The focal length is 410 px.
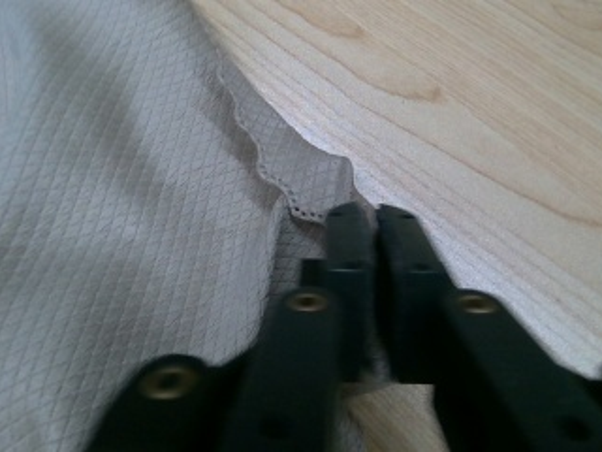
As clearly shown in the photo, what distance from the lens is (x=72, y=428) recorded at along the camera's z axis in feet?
0.27

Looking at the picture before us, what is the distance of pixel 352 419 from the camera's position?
0.322ft

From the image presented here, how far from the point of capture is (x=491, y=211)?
116 millimetres

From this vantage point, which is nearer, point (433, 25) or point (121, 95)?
point (121, 95)

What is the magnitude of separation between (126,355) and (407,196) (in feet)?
0.27

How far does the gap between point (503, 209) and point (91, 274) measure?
0.11m

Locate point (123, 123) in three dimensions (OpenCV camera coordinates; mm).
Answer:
(-43, -25, 102)

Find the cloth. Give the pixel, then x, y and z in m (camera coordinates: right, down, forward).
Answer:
(78,209), at (-0.048, -0.003, 0.093)

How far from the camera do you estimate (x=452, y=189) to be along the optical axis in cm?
11.8

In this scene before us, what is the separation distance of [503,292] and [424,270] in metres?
0.05

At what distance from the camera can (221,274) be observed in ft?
0.31

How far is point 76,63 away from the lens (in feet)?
0.35

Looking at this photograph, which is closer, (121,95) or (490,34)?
(121,95)

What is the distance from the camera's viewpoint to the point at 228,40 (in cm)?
13.1

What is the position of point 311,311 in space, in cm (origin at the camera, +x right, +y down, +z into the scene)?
(0.2, 1.4, 6.8)

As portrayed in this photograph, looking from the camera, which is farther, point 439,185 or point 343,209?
point 439,185

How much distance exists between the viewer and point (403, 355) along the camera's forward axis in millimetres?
77

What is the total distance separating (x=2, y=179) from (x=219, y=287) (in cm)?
5.3
